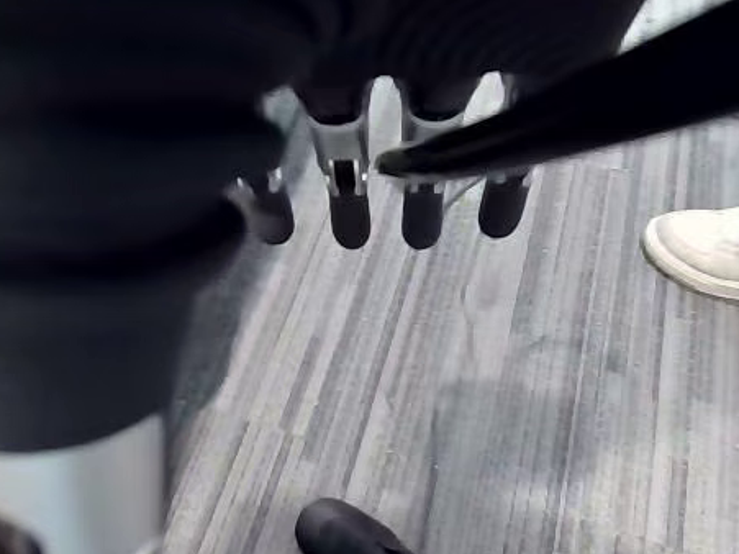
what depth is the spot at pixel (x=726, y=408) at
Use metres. 0.539 m.
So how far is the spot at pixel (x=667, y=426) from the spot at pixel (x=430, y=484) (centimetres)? 27.6 cm.
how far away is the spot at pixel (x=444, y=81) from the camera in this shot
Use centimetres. 9.3 cm.
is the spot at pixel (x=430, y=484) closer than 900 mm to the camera Yes.
